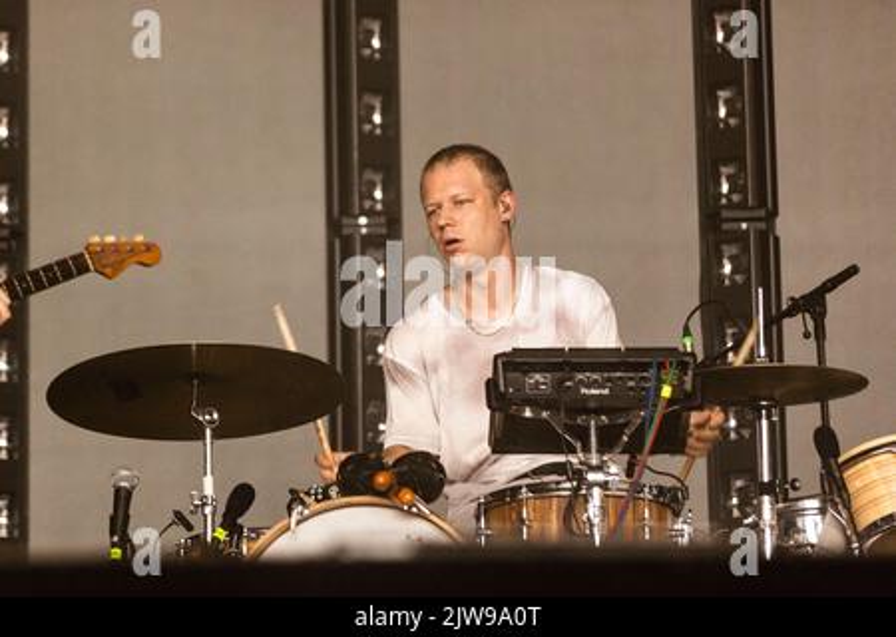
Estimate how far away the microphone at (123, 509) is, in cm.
686.3
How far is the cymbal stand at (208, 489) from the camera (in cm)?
723.4
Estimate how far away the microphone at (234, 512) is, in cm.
755.9
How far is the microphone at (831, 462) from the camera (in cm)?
818.7
